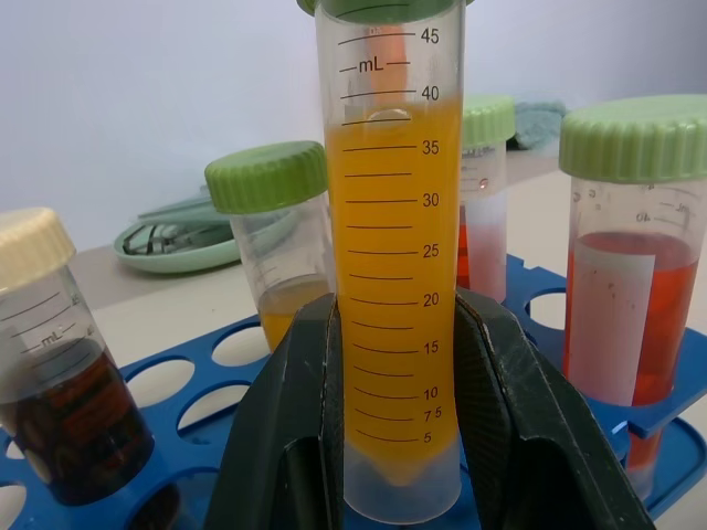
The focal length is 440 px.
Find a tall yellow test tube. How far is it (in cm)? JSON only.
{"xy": [397, 221], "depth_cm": 7.8}
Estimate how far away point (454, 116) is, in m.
0.078
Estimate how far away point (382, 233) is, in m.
0.079
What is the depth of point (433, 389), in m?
0.089
